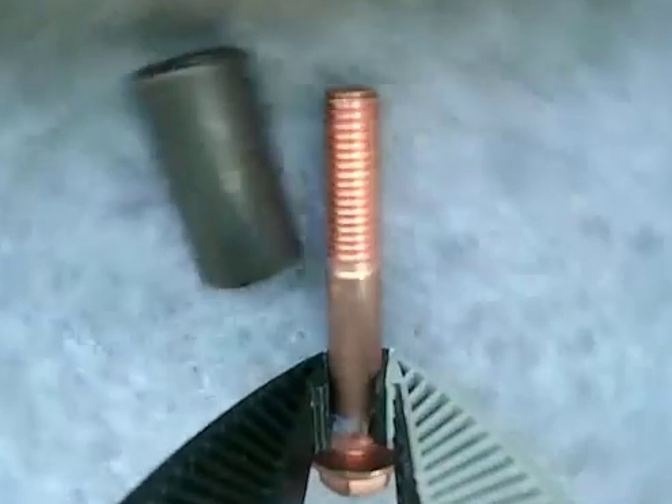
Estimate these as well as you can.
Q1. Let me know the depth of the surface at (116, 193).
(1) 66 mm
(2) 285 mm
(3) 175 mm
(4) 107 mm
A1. 4

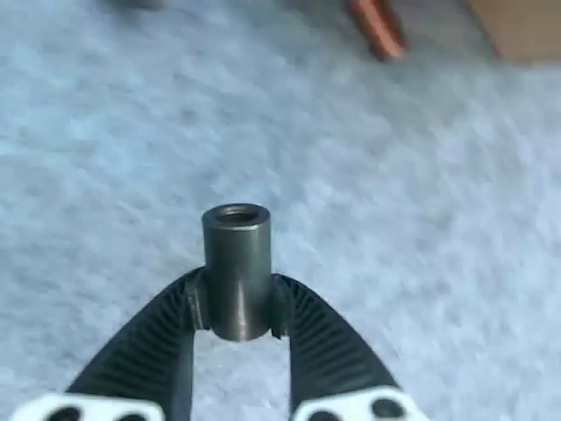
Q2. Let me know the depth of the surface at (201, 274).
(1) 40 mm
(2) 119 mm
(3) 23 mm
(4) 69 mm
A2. 2

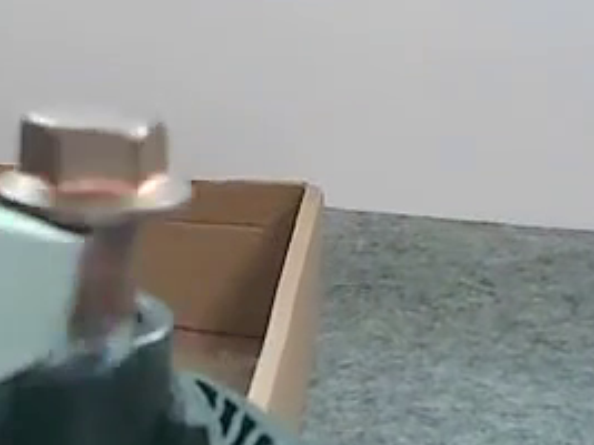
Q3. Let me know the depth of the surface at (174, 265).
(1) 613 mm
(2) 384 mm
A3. 2

